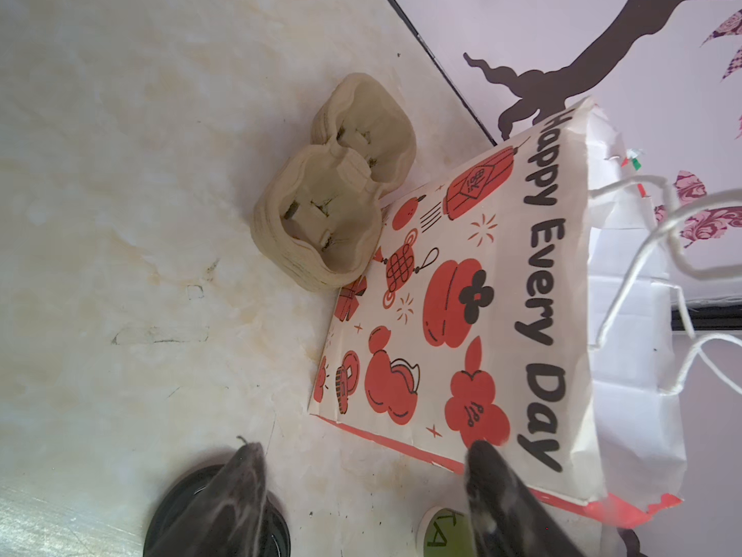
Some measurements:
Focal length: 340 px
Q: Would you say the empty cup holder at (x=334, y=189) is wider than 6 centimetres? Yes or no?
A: Yes
